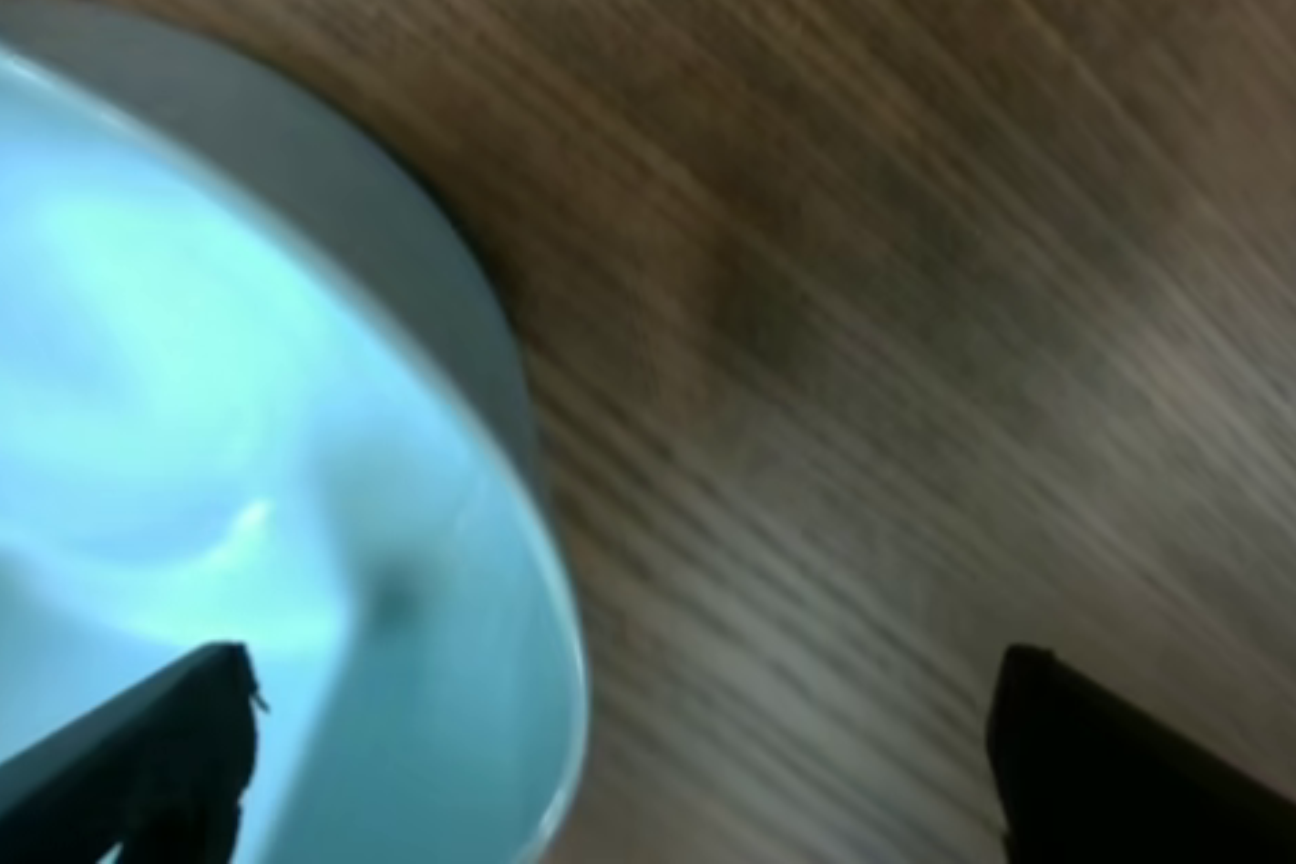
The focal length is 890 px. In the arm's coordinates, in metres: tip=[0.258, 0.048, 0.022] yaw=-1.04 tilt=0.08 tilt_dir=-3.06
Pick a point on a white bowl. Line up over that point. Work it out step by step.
White bowl: at (143, 430)
Where the gripper would land: (631, 488)
Gap right in the image ≈ -0.067 m
Gap up in the image ≈ 0.009 m
Image right, in the arm's axes = (cos(yaw), sin(yaw)) = (cos(-1.04), sin(-1.04)) = (0.506, -0.862)
Image up, in the arm's axes = (-sin(yaw), cos(yaw)) = (0.862, 0.506)
Move = gap right * image right + gap up * image up = -0.067 * (0.506, -0.862) + 0.009 * (0.862, 0.506) = (-0.026, 0.062) m
New position = tip + move = (0.258, 0.048) + (-0.026, 0.062) = (0.232, 0.110) m
Distance to move = sqrt((-0.026)^2 + 0.062^2) = 0.067 m
Lined up already (within 0.02 m)? 0.067 >= 0.02, so no
